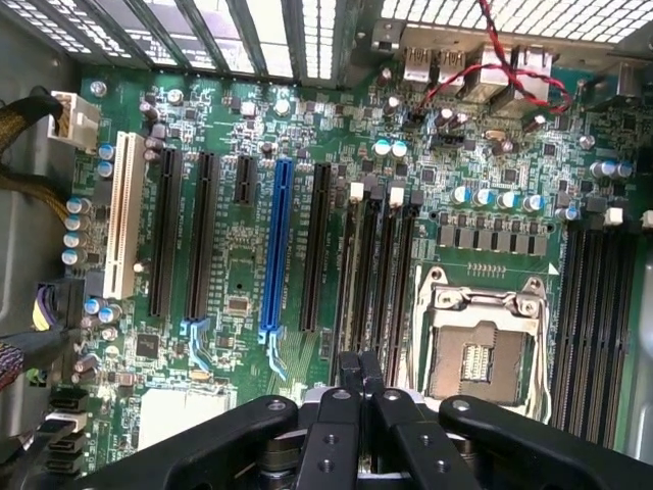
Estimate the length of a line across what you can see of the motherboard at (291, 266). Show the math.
Real size: about 27.6 cm
Edge pixels: (68, 270), (568, 263)
Size in pixels = sqrt((568 - 68)^2 + (270 - 263)^2) = 500 px
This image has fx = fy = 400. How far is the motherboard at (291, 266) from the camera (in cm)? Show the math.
Depth = focal length * real size / size in pixels = 400 * 27.6 / 500 = 22.1 cm
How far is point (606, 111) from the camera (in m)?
0.22
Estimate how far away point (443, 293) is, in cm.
21.7
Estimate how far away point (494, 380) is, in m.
0.22
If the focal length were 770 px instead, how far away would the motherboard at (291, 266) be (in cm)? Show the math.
Depth = focal length * real size / size in pixels = 770 * 27.6 / 500 = 42.5 cm
